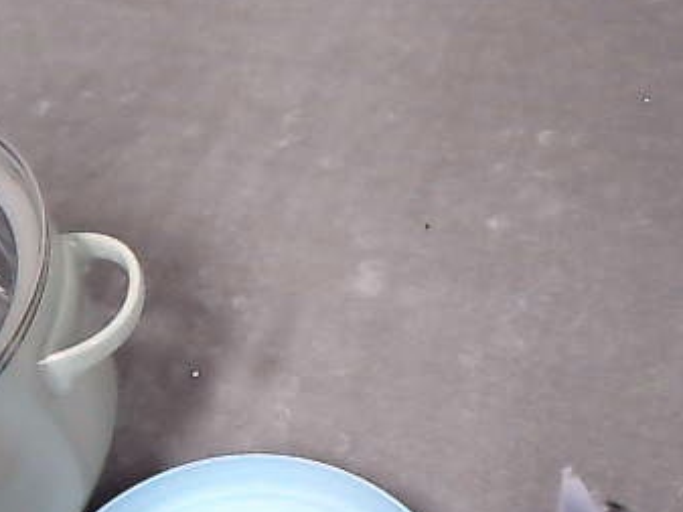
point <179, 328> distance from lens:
50.7 cm
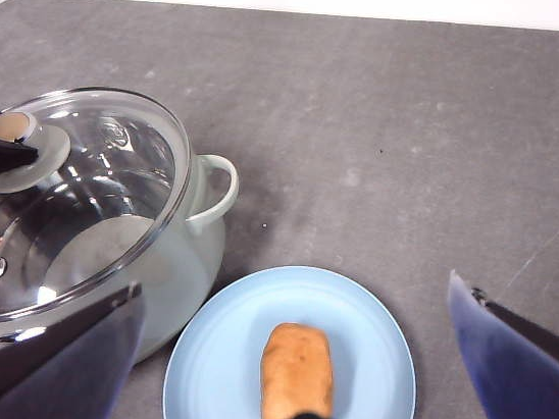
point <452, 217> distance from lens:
46.9 cm
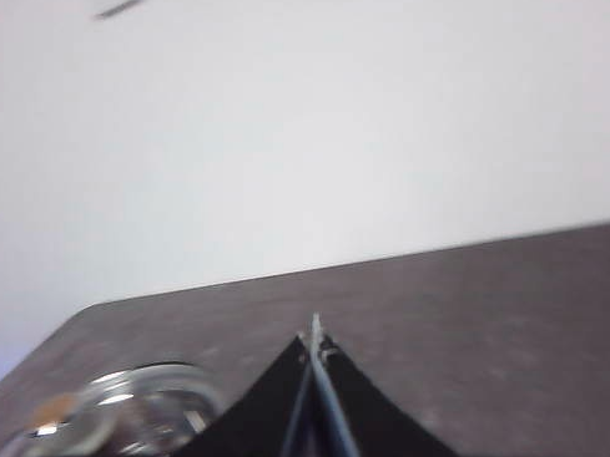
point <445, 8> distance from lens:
69.2 cm
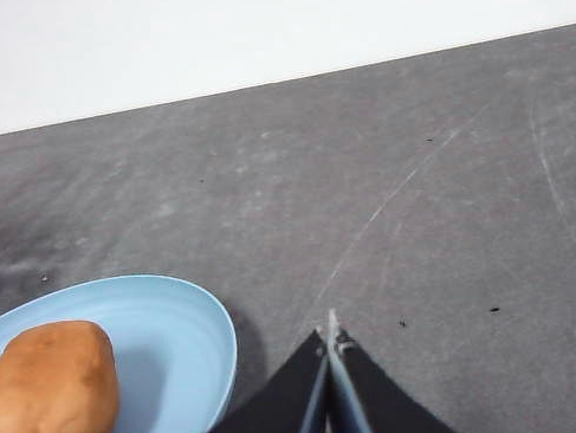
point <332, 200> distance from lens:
44.2 cm
